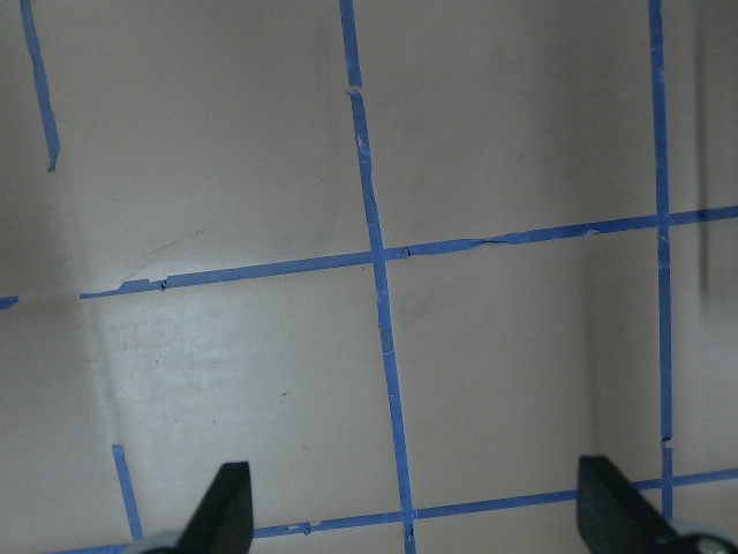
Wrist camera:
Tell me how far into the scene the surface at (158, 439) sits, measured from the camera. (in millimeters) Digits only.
469

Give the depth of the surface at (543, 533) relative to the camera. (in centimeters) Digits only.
49.1

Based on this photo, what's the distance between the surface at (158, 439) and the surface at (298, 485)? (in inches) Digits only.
5.1

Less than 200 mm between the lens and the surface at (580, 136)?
no

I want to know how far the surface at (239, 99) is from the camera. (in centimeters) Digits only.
41.9

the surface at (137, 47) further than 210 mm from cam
yes

